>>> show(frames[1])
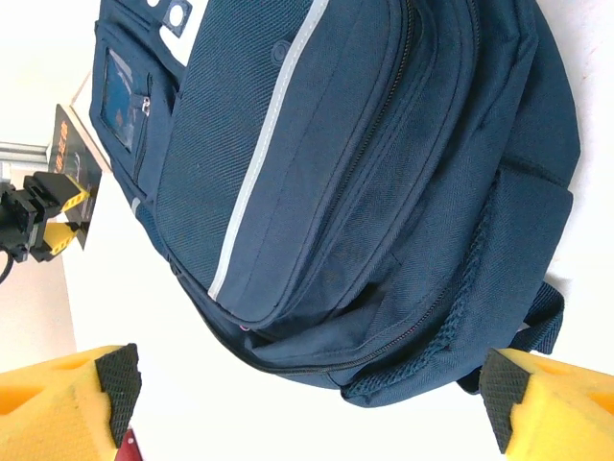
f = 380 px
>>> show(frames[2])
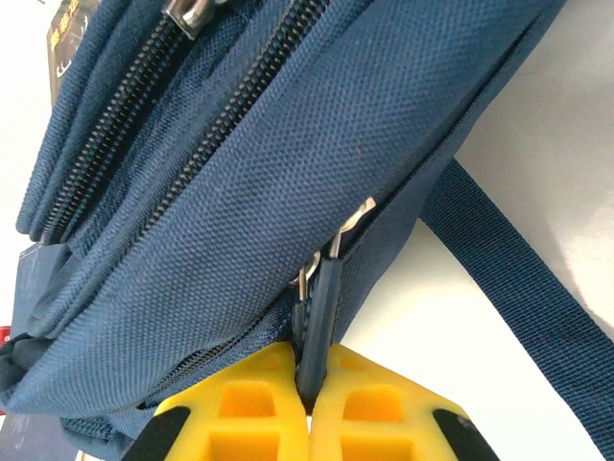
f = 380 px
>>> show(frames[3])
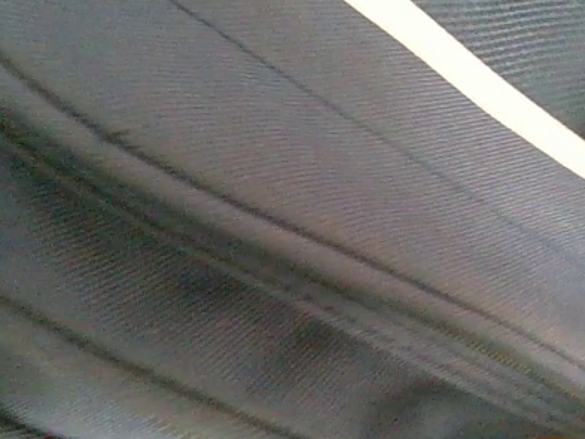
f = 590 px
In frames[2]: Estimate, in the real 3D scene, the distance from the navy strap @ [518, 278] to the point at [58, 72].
0.574 metres
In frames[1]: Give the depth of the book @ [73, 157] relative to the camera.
0.596 metres
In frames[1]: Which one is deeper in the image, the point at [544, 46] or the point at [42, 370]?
the point at [544, 46]
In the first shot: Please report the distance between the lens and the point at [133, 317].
0.497 metres
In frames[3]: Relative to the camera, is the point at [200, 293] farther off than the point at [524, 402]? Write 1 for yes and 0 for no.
0
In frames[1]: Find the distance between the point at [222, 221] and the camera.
0.253 metres
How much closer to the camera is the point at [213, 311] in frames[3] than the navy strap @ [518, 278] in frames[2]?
0.029 metres
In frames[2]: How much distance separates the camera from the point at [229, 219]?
0.071 metres
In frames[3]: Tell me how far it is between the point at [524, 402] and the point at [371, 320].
0.045 metres
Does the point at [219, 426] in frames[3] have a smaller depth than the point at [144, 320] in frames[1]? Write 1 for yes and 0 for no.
1
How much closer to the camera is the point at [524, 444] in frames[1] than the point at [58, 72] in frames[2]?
0.407 metres
